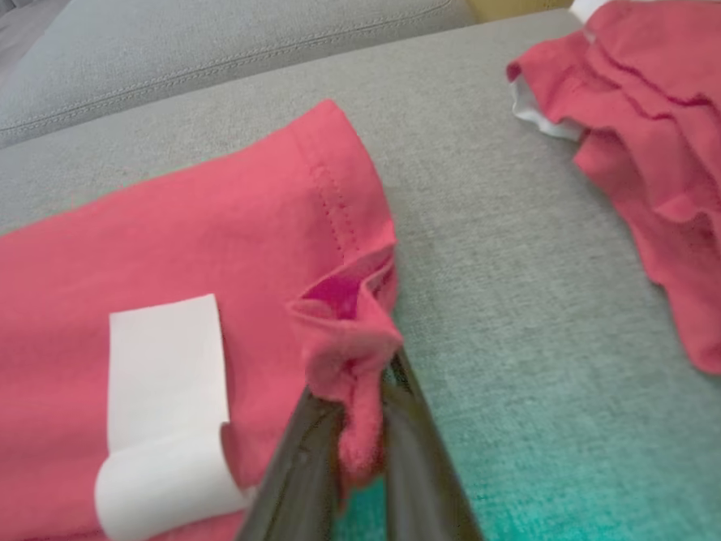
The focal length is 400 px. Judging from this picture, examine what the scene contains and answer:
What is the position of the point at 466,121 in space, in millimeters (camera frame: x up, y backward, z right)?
(61, -170, 44)

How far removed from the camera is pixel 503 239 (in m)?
0.12

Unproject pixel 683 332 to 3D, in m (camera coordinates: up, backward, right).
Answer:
(-0.015, -0.094, 0.077)

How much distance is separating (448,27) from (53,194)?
0.40m

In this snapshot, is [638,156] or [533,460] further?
[638,156]

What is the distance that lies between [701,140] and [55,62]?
554 mm

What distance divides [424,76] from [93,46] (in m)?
0.40

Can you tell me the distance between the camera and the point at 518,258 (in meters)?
0.12

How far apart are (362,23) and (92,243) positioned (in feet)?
1.23

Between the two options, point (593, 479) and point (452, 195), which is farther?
point (452, 195)

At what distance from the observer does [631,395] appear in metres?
0.09

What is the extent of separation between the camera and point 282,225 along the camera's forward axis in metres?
0.12

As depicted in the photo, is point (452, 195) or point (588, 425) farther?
point (452, 195)

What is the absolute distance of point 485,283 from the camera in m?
0.11

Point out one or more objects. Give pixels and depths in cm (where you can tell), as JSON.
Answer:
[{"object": "white tag", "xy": [161, 408], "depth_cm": 9.1}, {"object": "pinched red cloth", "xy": [349, 359]}]

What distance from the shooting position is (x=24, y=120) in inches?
15.51

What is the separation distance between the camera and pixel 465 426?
88 millimetres

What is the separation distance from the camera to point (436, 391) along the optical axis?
0.306 ft
